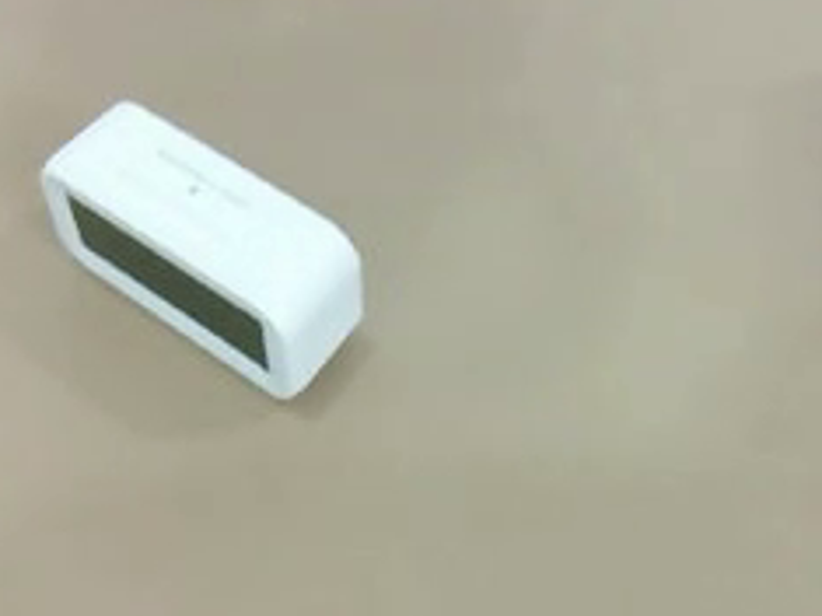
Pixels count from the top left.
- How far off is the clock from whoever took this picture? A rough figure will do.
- about 48 cm
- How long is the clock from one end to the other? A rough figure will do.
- about 14 cm
